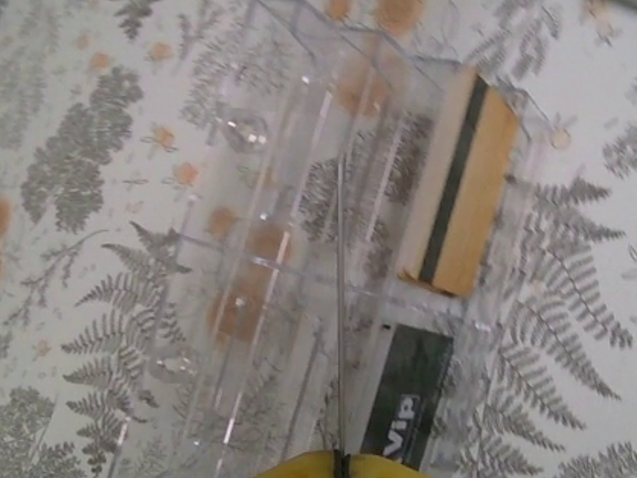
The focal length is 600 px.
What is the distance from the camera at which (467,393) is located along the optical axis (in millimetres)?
260

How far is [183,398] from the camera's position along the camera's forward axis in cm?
33.5

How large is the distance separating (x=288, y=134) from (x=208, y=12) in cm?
11.4

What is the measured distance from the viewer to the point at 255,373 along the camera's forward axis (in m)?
0.315

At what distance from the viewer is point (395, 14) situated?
320 millimetres

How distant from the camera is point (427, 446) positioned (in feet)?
0.859

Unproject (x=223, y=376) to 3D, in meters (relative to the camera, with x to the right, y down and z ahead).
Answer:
(-0.052, 0.076, 0.325)

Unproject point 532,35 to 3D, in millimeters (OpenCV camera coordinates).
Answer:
(101, -96, 281)

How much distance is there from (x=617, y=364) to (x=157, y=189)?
27.7 cm

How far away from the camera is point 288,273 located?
0.318 m

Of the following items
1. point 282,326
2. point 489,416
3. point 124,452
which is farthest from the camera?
point 124,452

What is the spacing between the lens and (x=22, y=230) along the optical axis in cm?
43.6

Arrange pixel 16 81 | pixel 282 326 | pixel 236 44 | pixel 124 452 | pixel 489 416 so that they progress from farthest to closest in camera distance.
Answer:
pixel 16 81, pixel 236 44, pixel 124 452, pixel 282 326, pixel 489 416

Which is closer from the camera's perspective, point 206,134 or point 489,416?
point 489,416

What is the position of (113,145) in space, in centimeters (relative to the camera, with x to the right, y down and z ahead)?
(-13.8, -6.3, 40.6)

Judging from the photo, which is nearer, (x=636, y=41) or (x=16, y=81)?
(x=636, y=41)

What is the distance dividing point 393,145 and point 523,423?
5.79 inches

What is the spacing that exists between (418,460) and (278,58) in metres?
0.235

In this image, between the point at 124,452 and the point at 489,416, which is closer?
the point at 489,416

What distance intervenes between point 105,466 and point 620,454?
0.283m

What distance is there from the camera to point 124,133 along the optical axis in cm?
40.3

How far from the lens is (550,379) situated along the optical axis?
0.245 m

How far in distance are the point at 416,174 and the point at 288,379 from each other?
4.85 inches
